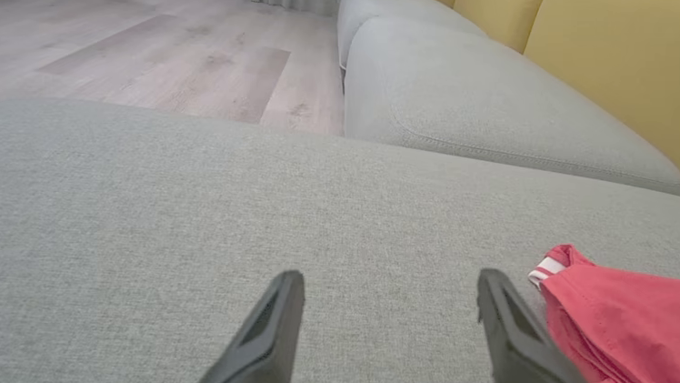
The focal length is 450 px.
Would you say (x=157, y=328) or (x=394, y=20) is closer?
(x=157, y=328)

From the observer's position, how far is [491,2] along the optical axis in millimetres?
1986

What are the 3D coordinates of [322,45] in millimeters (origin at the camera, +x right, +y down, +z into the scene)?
(-90, -805, 2611)

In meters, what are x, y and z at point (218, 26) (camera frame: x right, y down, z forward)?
(-0.642, -0.876, 2.574)

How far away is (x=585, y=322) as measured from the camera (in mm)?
212

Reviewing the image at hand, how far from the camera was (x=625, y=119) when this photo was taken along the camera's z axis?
0.963 meters

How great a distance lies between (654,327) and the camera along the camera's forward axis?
20.6 cm

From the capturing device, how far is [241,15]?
2969 mm

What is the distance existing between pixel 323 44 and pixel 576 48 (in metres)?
1.661

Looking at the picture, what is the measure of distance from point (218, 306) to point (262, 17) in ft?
10.096

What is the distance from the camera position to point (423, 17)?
1.623 meters

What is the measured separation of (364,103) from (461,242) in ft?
2.053

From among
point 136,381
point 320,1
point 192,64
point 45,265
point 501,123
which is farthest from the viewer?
point 320,1

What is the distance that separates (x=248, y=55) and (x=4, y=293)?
205.5 centimetres

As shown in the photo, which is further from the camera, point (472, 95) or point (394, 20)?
point (394, 20)

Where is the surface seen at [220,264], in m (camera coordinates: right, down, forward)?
(-0.067, 0.042, 0.257)

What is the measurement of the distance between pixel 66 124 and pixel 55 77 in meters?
1.326

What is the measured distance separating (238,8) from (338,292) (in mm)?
3241

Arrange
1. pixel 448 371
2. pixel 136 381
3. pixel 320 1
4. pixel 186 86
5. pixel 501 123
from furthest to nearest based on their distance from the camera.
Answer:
pixel 320 1 → pixel 186 86 → pixel 501 123 → pixel 448 371 → pixel 136 381

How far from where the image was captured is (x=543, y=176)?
0.478 metres

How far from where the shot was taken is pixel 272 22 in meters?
2.960

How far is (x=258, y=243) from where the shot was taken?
278mm

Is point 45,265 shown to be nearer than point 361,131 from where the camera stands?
Yes
